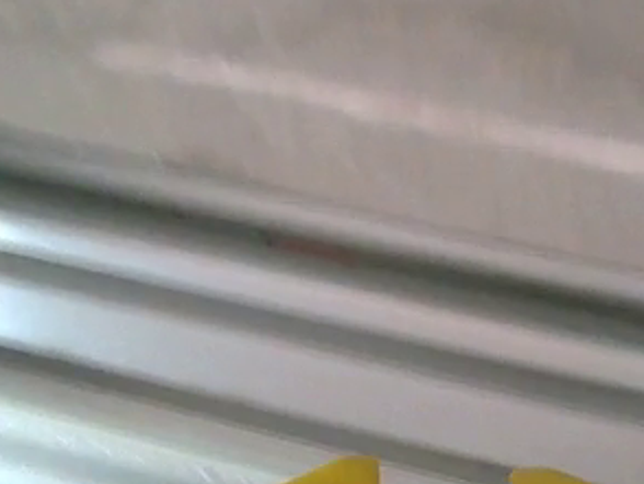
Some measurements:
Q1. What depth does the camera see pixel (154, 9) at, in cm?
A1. 18.3

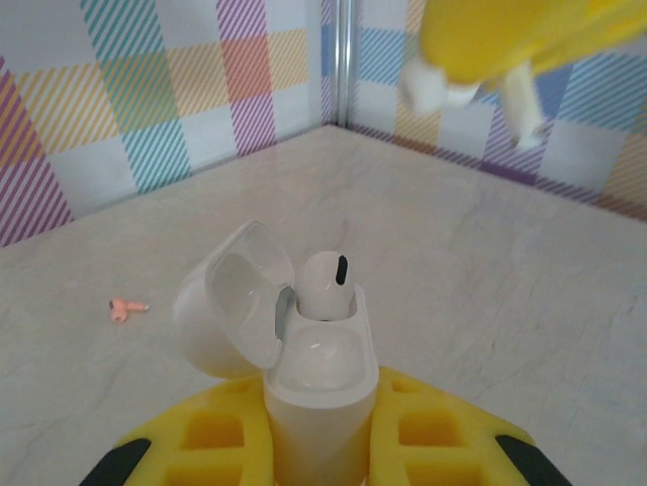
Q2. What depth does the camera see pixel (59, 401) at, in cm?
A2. 28.3

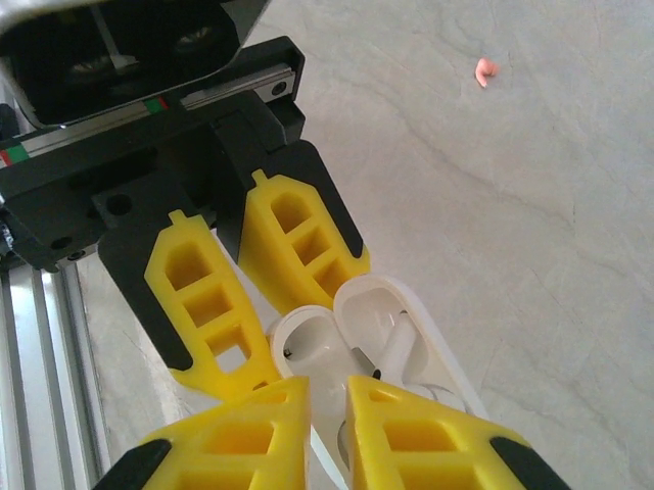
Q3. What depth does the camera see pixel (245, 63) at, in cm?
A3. 12.1

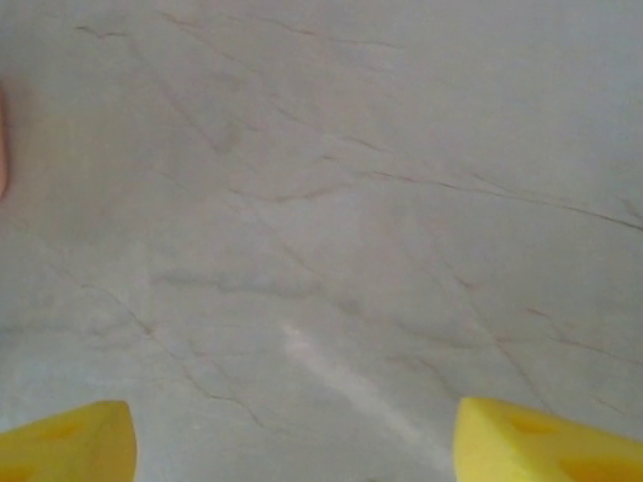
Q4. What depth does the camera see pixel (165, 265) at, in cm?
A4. 18.3

